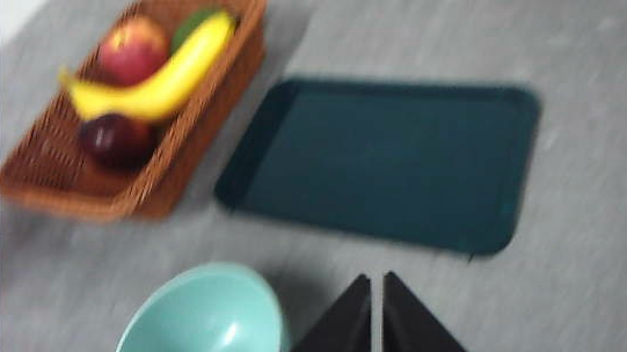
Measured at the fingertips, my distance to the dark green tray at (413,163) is 12.2in.
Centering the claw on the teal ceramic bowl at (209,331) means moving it 4.8in left and 7.2in down.
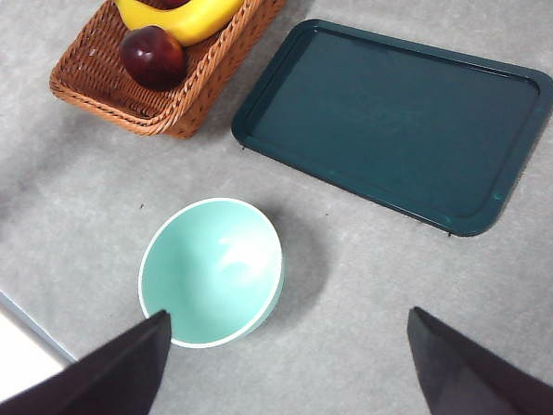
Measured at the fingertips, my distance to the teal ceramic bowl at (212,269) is 10.6in.
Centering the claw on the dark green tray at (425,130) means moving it 4.7in right and 0.5in up.
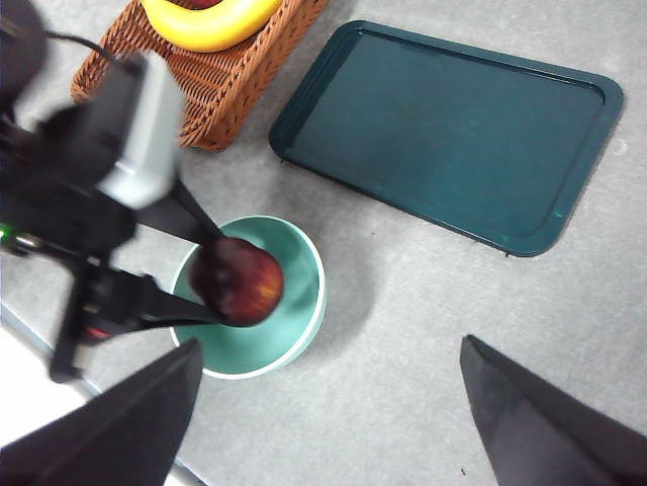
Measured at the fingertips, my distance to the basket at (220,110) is 12.5in.
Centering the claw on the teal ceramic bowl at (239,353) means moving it 2.8in left and 5.3in down.
